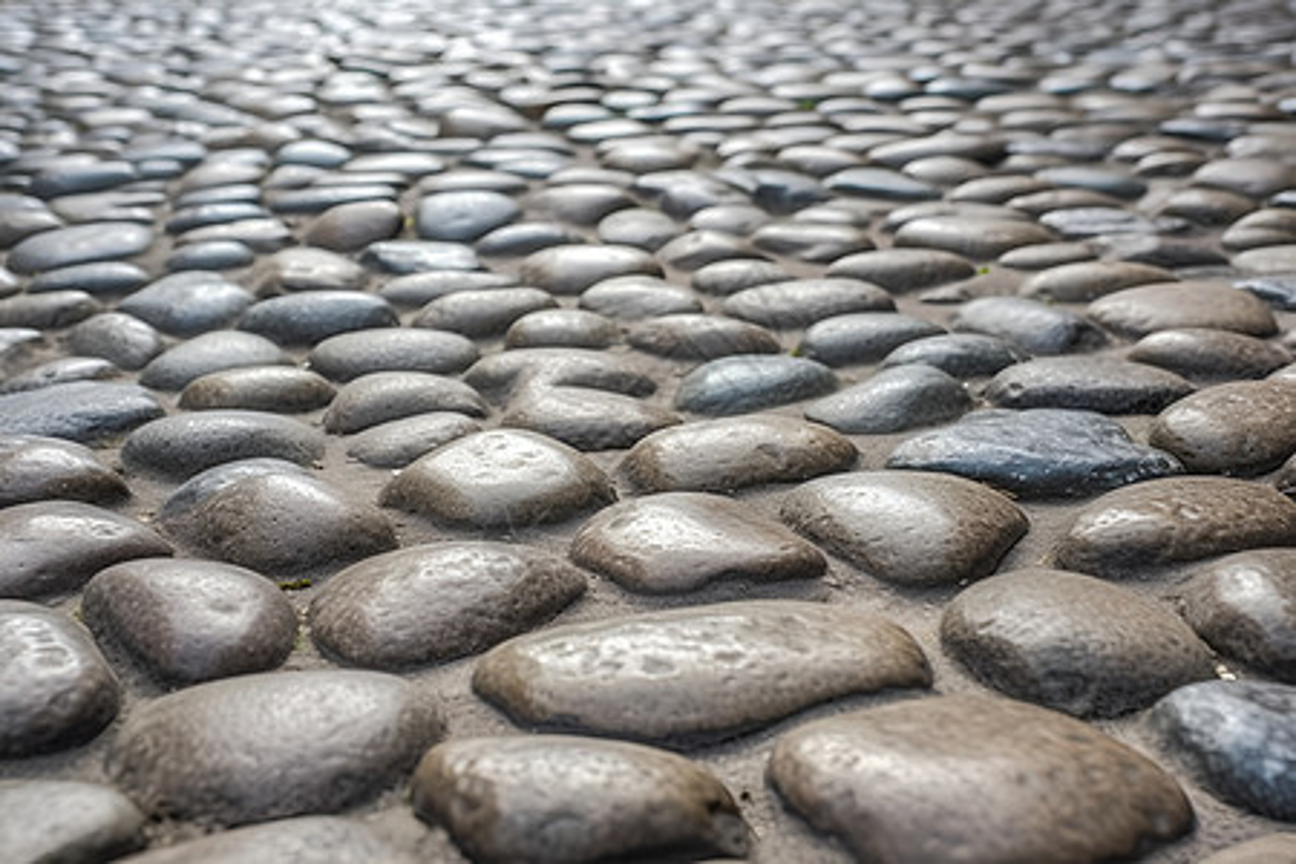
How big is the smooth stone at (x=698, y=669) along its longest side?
17.5 centimetres.
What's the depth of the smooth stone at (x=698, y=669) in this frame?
73.9 centimetres.
